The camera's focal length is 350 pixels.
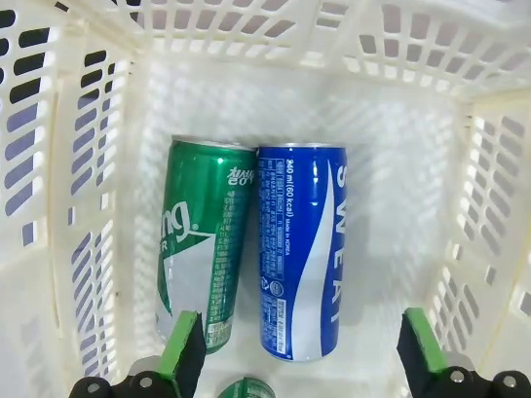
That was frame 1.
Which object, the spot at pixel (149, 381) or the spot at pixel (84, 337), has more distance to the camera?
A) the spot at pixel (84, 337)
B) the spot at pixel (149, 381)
A
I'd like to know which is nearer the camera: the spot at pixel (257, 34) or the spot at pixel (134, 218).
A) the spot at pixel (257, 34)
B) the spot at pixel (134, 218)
A
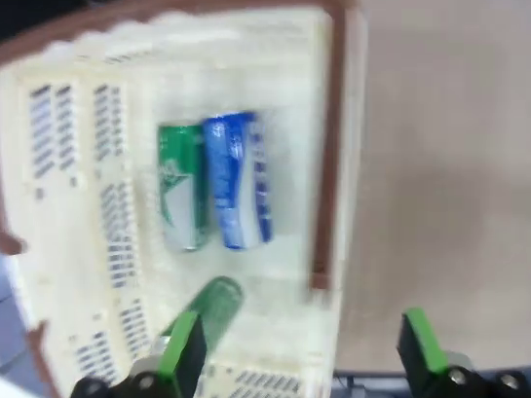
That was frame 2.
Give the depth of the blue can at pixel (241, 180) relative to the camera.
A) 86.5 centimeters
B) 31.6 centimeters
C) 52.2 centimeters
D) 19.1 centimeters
B
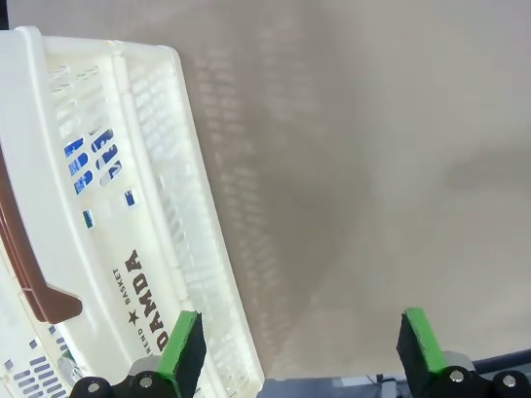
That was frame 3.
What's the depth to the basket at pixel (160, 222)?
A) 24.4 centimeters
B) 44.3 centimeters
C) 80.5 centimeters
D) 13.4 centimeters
A
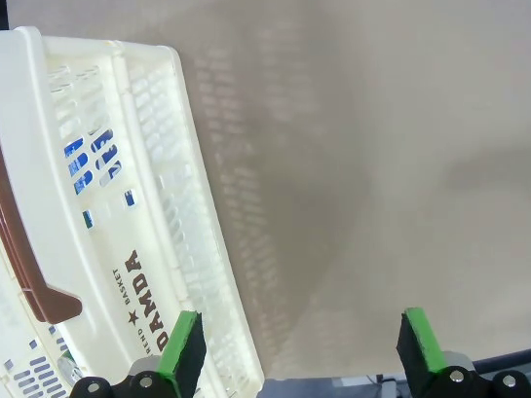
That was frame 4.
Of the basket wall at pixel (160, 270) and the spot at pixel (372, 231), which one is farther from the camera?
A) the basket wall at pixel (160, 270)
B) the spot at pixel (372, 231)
B
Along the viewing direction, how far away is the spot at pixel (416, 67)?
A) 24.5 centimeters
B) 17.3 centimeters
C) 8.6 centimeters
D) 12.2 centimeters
A
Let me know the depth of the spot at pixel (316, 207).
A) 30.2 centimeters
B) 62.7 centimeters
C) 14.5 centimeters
A
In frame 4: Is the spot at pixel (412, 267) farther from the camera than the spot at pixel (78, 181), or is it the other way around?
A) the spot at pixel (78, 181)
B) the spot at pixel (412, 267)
B
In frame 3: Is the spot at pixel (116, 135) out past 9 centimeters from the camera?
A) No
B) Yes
B
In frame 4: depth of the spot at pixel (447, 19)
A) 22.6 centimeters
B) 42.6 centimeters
A
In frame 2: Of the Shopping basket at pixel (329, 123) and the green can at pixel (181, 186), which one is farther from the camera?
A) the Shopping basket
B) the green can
B
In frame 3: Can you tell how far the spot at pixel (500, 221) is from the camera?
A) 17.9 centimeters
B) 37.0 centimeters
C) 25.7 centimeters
C
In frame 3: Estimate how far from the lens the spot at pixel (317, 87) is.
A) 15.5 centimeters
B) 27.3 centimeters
B
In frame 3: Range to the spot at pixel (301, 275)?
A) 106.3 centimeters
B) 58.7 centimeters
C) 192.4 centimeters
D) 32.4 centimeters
D
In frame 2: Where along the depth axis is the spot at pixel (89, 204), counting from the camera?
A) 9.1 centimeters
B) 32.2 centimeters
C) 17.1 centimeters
B
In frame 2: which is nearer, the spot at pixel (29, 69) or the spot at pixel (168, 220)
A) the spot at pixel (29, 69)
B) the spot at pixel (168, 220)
A
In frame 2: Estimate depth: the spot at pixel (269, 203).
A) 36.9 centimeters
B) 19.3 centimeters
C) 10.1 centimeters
A
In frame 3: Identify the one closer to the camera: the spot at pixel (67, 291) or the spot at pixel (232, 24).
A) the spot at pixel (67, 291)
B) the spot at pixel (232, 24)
A
